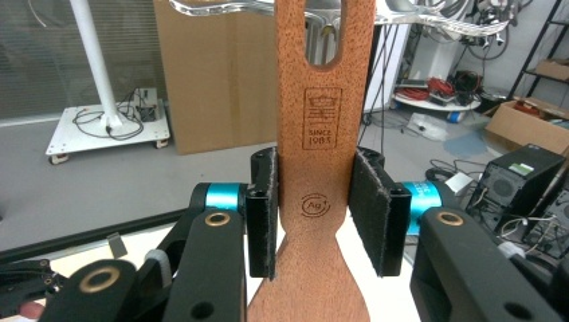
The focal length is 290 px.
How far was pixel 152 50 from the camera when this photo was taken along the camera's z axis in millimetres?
2098

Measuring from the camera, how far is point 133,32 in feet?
6.545

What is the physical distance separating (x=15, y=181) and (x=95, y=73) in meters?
0.724

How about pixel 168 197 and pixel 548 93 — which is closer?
pixel 168 197

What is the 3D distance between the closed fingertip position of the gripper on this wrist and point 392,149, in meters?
2.138

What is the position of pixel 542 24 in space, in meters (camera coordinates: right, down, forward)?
(2.143, -1.125, 2.409)

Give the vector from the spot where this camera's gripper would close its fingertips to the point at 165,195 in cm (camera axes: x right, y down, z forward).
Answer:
(-63.0, 17.6, 141.4)

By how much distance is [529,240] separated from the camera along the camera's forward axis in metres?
1.359

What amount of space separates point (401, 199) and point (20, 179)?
2.080 m

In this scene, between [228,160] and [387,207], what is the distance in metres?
1.793

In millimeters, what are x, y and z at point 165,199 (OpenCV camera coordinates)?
(-612, 201, 1502)

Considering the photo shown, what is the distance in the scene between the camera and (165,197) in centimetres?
151.4

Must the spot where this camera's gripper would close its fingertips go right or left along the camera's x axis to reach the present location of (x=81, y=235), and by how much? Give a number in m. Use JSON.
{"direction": "left", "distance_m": 0.905}

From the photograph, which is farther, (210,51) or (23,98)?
(23,98)

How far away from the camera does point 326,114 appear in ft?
0.285

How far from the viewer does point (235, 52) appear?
1.632 m

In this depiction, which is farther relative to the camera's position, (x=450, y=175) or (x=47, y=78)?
(x=47, y=78)

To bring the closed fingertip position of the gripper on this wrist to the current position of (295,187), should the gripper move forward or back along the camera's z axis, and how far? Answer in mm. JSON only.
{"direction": "back", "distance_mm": 17}

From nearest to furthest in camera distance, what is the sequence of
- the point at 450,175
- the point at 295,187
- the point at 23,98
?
the point at 295,187 → the point at 450,175 → the point at 23,98

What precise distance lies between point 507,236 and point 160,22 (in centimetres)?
199.0

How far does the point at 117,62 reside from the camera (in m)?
2.045

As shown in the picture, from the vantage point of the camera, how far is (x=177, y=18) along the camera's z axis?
1439 millimetres

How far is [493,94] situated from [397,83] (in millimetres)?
927

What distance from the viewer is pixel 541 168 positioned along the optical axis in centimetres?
131.0

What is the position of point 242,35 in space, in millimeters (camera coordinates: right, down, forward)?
(-230, -684, 1594)

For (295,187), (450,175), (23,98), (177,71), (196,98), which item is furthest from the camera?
(23,98)

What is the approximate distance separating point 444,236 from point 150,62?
242.2 cm
